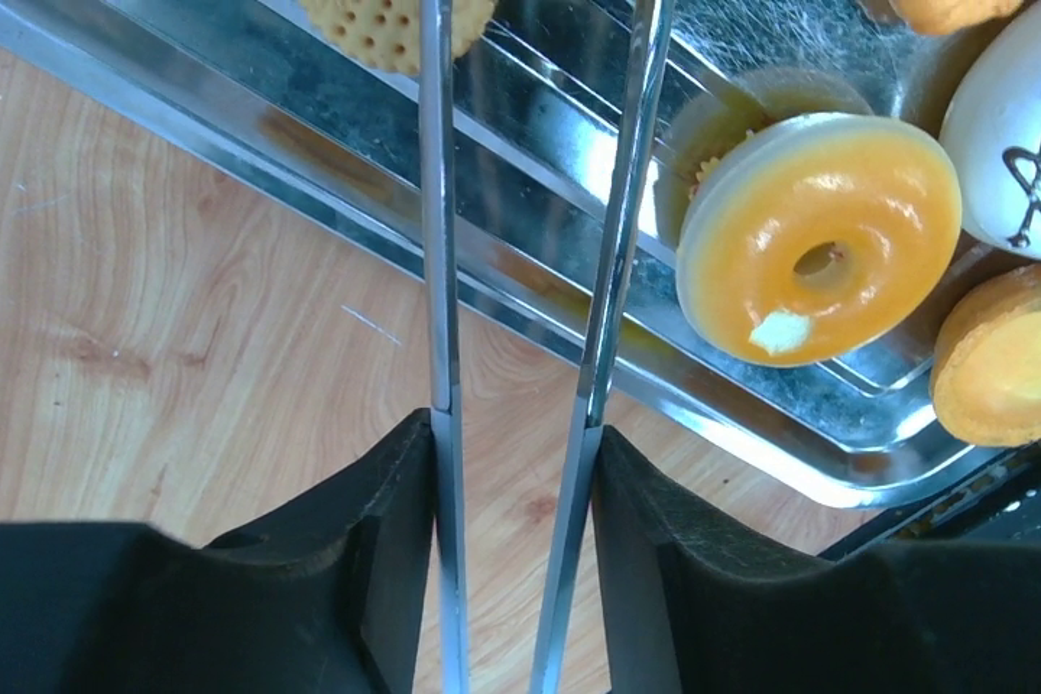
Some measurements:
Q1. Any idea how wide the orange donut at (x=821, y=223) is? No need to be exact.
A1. 7 cm.

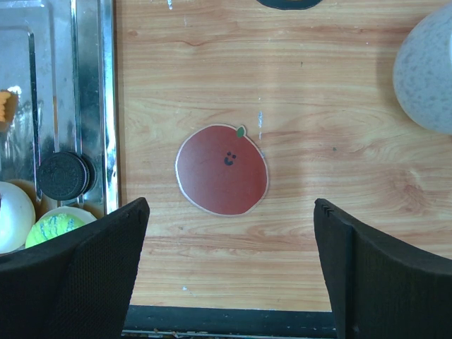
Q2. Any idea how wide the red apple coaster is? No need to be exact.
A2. 8 cm.

